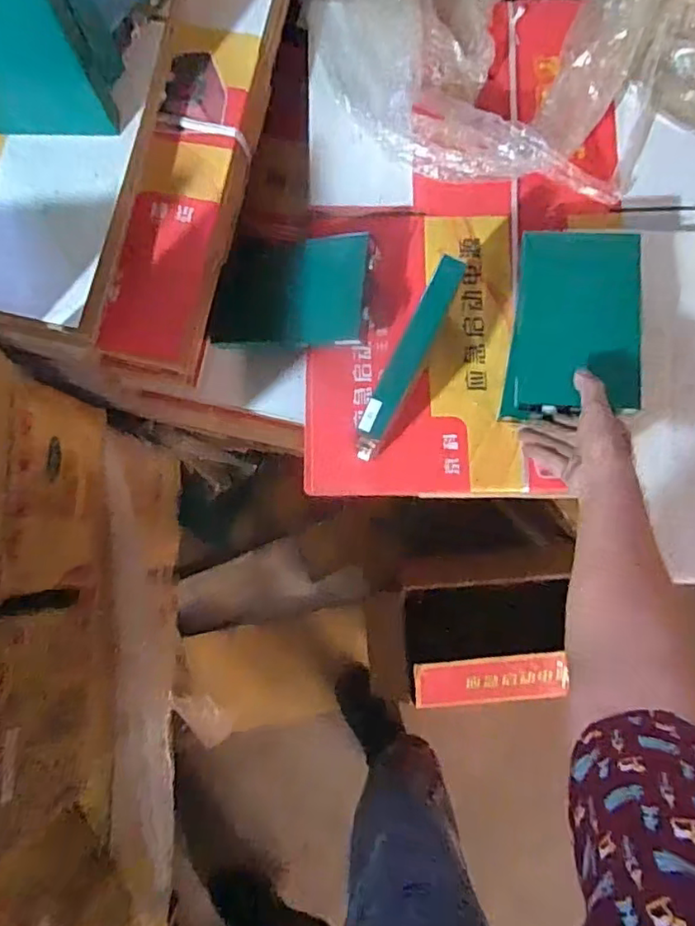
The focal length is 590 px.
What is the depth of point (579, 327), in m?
0.686
